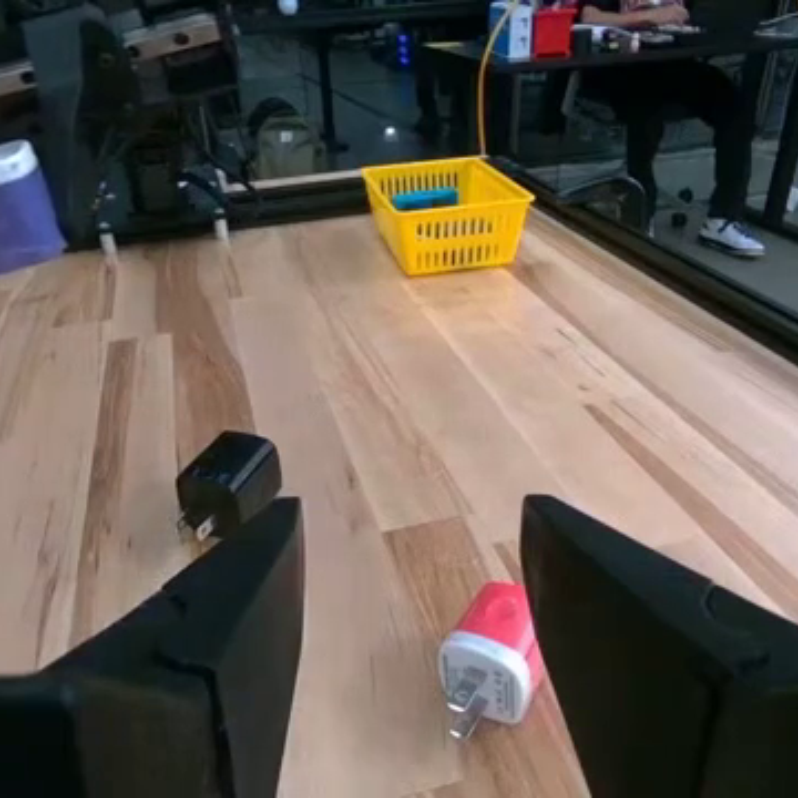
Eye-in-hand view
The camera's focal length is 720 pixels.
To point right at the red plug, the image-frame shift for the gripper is down.
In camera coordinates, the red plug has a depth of 0.221 m.
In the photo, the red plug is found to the right of the gripper.
